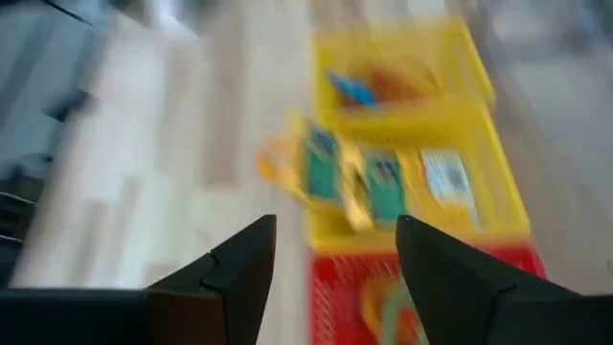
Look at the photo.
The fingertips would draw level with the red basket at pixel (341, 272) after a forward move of 102 mm.
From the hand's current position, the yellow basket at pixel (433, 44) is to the right.
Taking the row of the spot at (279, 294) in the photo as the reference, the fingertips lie above it.
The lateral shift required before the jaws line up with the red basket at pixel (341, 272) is 16 mm right.
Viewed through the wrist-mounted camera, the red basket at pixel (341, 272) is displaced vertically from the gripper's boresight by 99 mm down.
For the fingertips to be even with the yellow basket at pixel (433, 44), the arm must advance 265 mm.
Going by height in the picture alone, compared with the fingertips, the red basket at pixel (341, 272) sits lower.
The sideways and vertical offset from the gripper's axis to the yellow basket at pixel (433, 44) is 126 mm right and 70 mm up.
